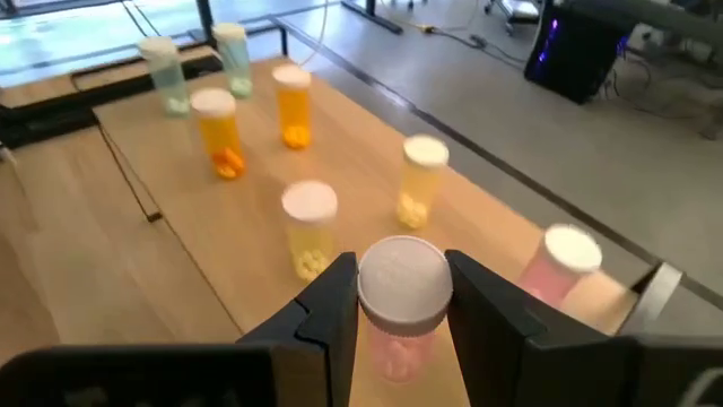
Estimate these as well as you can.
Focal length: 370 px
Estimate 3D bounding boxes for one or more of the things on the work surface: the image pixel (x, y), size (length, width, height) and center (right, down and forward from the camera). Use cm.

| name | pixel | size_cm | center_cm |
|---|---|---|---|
| yellow pill bottle | [426, 157] | [2.5, 2.2, 6.6] | [3.4, -0.7, 23.5] |

